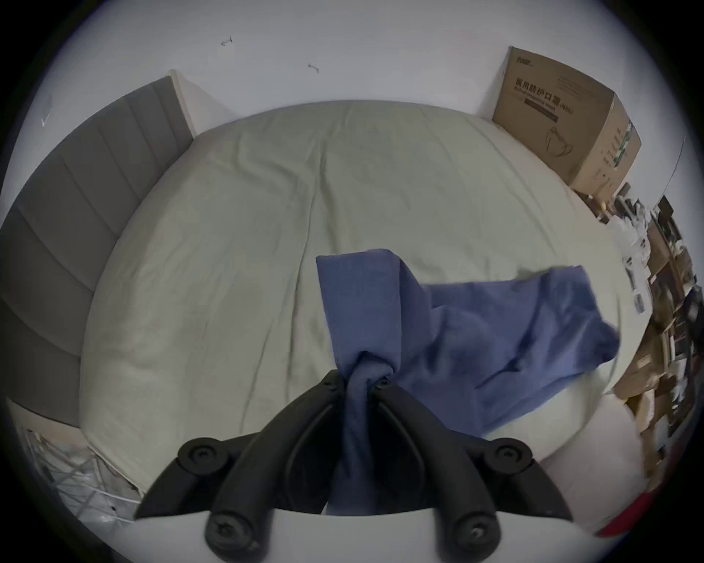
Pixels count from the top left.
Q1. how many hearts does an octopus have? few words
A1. Three hearts

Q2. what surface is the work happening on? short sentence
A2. It's a bed covered with a pale greenish sheet.

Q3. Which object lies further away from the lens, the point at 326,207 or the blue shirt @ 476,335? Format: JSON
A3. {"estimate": "point at 326,207"}

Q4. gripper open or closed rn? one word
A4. Closed

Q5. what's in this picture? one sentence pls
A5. A black two-fingered gripper is pinching a piece of blue fabric over a bed with a pale greenish sheet, with a cardboard box in the far right corner and clutter along the right side.

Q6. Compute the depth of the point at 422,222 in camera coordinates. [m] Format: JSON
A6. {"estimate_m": 0.299}

